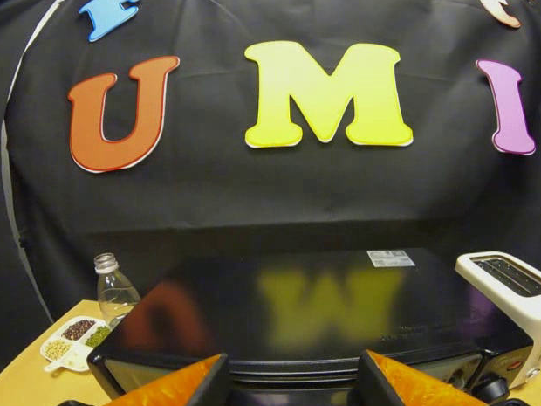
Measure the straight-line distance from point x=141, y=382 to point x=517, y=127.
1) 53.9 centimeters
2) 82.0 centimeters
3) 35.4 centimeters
2) 82.0 centimeters
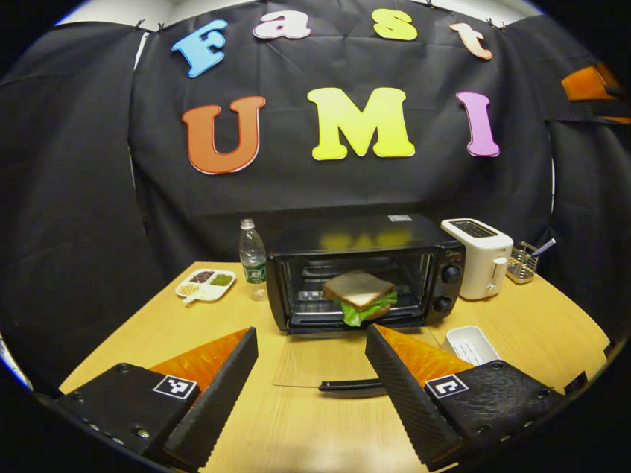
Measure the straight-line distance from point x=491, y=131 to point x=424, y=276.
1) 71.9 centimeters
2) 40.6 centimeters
1) 71.9 centimeters
